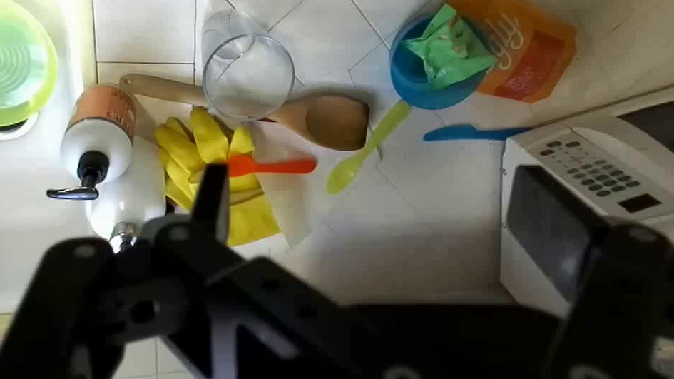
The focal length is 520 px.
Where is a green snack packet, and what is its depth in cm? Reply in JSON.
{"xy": [451, 48], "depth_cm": 60.5}
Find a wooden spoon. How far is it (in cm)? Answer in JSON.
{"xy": [327, 118], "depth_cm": 65.8}
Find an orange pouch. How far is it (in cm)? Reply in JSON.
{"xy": [530, 38], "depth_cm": 64.6}
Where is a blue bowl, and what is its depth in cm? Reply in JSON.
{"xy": [425, 97], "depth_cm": 65.1}
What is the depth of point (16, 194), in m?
0.64
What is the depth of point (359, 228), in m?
0.78
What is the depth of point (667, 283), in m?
0.10
